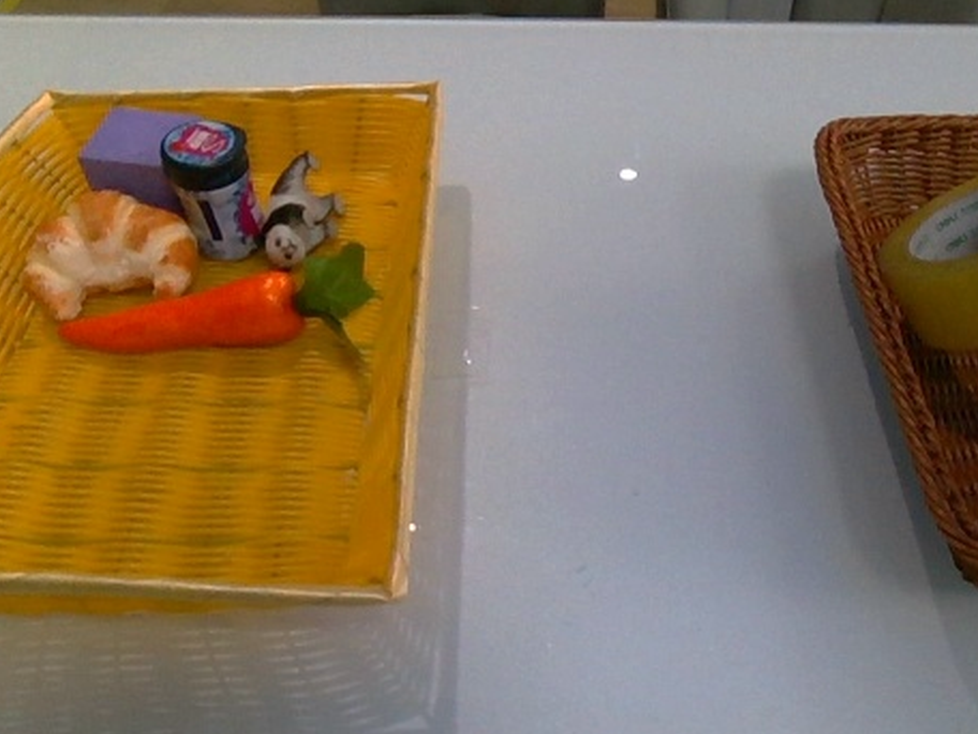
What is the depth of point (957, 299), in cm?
46.0
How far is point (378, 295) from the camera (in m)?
0.530
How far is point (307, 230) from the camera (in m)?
0.562
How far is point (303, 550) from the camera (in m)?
0.433
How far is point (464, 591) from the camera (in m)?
0.442
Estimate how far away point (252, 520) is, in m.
0.452
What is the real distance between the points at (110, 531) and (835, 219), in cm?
45.4
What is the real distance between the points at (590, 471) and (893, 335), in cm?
18.4
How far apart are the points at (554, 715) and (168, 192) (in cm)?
40.2
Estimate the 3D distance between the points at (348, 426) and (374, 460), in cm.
7.0
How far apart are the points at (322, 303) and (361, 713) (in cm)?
23.7
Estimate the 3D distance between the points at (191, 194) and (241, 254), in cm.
5.0
